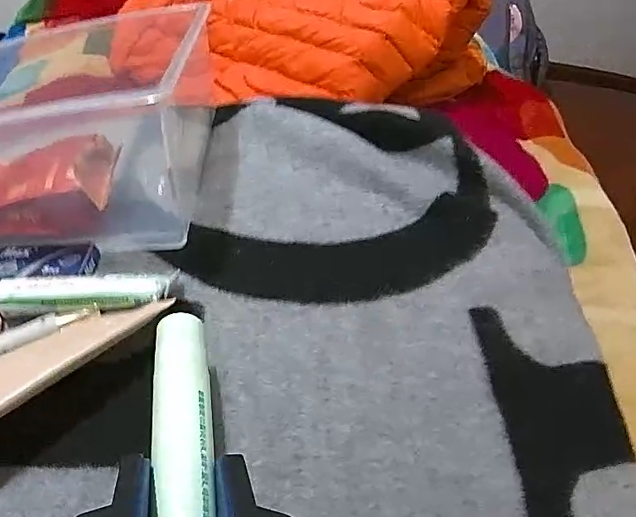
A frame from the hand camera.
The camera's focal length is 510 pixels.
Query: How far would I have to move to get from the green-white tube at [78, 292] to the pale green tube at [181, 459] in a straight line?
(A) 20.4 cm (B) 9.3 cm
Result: (B)
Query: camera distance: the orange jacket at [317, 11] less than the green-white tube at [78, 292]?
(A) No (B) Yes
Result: (A)
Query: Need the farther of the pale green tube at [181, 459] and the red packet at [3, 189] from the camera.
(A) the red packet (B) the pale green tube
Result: (A)
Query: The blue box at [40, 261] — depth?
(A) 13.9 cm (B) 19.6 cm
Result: (B)
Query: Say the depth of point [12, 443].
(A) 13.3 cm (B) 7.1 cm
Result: (A)
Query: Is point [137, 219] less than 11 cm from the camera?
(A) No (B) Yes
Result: (A)
